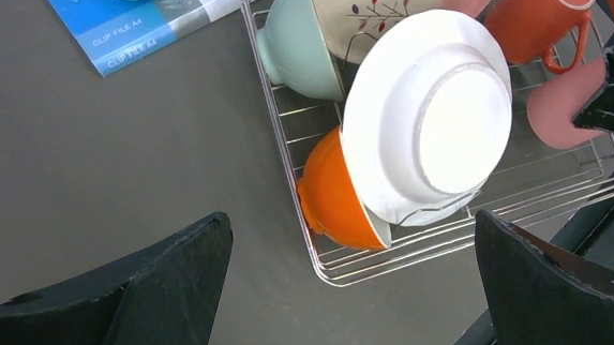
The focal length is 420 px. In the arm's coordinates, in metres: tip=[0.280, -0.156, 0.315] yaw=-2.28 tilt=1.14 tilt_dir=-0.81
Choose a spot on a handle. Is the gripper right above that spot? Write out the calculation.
Handle: at (549, 60)
Going straight down, the gripper lands at: (296, 258)
Gap right in the image ≈ 0.289 m
Gap up in the image ≈ 0.230 m
Image right, in the arm's axes = (cos(yaw), sin(yaw)) = (cos(-2.28), sin(-2.28)) = (-0.651, -0.759)
Image up, in the arm's axes = (-sin(yaw), cos(yaw)) = (0.759, -0.651)
Move = gap right × image right + gap up × image up = 0.289 × (-0.651, -0.759) + 0.230 × (0.759, -0.651) = (-0.014, -0.369) m
New position = tip + move = (0.280, -0.156) + (-0.014, -0.369) = (0.266, -0.525) m
Length of the move = √((-0.014)² + (-0.369)²) = 0.369 m
Lined up (within 0.02 m)? 0.369 ≥ 0.02, so no
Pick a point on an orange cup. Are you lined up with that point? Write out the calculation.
Orange cup: at (334, 210)
Going straight down, the gripper lands at: (296, 258)
Gap right in the image ≈ 0.022 m
Gap up in the image ≈ 0.033 m
Image right, in the arm's axes = (cos(yaw), sin(yaw)) = (cos(-2.28), sin(-2.28)) = (-0.651, -0.759)
Image up, in the arm's axes = (-sin(yaw), cos(yaw)) = (0.759, -0.651)
Move = gap right × image right + gap up × image up = 0.022 × (-0.651, -0.759) + 0.033 × (0.759, -0.651) = (0.011, -0.038) m
New position = tip + move = (0.280, -0.156) + (0.011, -0.038) = (0.291, -0.194) m
Length of the move = √(0.011² + (-0.038)²) = 0.040 m
Lined up (within 0.02 m)? 0.040 ≥ 0.02, so no
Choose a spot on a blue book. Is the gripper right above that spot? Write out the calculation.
Blue book: at (118, 32)
Going straight down, the gripper lands at: (296, 258)
Gap right in the image ≈ -0.192 m
Gap up in the image ≈ 0.225 m
Image right, in the arm's axes = (cos(yaw), sin(yaw)) = (cos(-2.28), sin(-2.28)) = (-0.651, -0.759)
Image up, in the arm's axes = (-sin(yaw), cos(yaw)) = (0.759, -0.651)
Move = gap right × image right + gap up × image up = -0.192 × (-0.651, -0.759) + 0.225 × (0.759, -0.651) = (0.296, -0.001) m
New position = tip + move = (0.280, -0.156) + (0.296, -0.001) = (0.576, -0.157) m
Length of the move = √(0.296² + (-0.001)²) = 0.296 m
Lined up (within 0.02 m)? 0.296 ≥ 0.02, so no
